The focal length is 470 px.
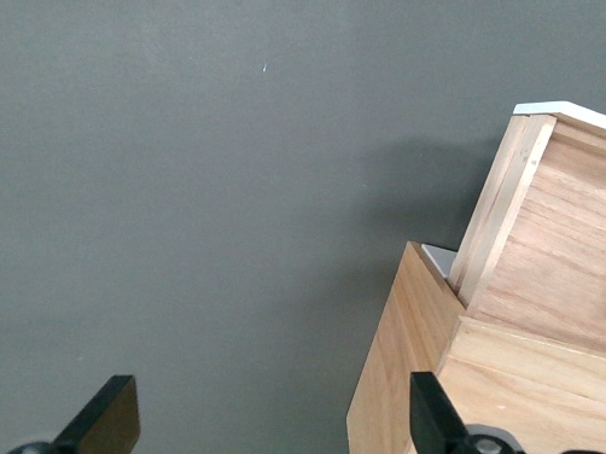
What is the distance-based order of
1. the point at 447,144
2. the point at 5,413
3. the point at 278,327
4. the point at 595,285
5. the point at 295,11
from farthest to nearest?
the point at 5,413 > the point at 278,327 > the point at 447,144 > the point at 295,11 > the point at 595,285

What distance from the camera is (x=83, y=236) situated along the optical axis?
0.560 m

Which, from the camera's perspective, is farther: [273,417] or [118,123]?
[273,417]

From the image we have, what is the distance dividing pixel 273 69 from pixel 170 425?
18.89 inches

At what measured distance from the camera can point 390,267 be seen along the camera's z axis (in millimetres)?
561

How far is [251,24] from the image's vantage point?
49.2 centimetres

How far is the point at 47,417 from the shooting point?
632 mm

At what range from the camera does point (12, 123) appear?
0.526 m

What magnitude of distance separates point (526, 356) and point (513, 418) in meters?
0.056

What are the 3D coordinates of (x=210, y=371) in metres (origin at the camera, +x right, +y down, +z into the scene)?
(-0.120, 0.187, 0.606)

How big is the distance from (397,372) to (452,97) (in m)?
0.297

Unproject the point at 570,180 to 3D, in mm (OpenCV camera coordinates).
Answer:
(232, -40, 402)

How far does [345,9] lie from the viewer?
0.486 meters

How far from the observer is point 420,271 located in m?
0.473

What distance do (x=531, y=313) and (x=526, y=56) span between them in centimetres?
27.0

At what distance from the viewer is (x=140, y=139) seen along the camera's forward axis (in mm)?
527

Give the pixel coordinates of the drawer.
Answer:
(506, 216)

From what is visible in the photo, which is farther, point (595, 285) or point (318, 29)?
point (318, 29)
